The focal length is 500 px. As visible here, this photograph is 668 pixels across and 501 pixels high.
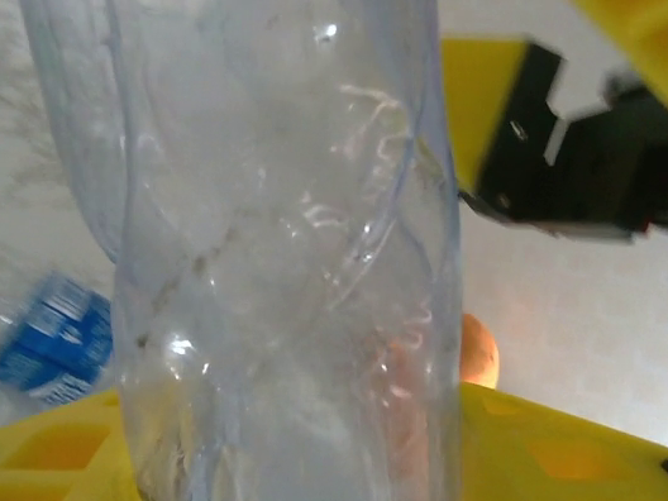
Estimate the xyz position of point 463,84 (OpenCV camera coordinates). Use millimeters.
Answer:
(46, -59, 177)

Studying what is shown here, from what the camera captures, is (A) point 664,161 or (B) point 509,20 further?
(B) point 509,20

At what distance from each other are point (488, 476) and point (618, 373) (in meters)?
0.607

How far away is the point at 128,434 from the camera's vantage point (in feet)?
0.227

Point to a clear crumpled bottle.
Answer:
[287,242]

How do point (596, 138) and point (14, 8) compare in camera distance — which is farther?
point (14, 8)

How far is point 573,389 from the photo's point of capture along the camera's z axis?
0.609 m

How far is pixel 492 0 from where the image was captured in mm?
567

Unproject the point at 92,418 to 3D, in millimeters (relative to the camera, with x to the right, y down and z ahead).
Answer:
(-37, 26, 74)

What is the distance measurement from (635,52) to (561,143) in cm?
10.3

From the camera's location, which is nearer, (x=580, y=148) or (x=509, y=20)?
(x=580, y=148)

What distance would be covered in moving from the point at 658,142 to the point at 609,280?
48.6cm

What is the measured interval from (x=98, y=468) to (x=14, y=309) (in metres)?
0.285

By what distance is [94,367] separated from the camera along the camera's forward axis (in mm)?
253

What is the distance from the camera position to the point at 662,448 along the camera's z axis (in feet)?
0.231

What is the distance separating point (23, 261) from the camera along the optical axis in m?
0.315

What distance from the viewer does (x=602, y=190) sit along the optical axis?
0.147m

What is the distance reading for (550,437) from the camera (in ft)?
0.240
